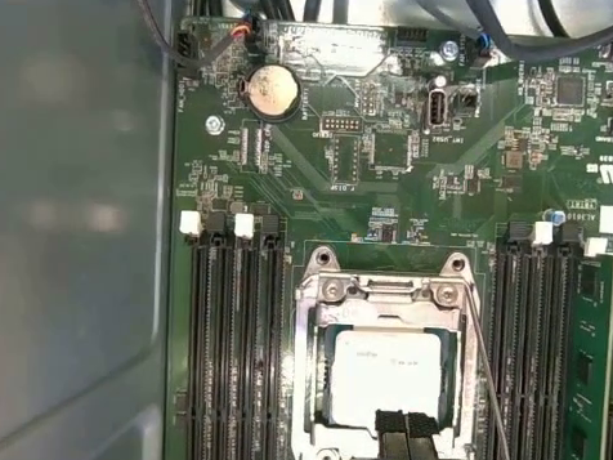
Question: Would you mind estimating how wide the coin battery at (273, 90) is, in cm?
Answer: 2.1 centimetres.

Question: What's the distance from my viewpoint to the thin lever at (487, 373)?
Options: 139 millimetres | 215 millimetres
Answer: 215 millimetres

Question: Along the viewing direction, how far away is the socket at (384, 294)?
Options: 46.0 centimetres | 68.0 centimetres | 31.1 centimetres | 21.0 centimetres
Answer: 21.0 centimetres

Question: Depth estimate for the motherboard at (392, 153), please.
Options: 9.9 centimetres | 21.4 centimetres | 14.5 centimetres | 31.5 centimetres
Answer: 21.4 centimetres

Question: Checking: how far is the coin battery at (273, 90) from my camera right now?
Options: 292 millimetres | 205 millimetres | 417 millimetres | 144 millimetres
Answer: 205 millimetres

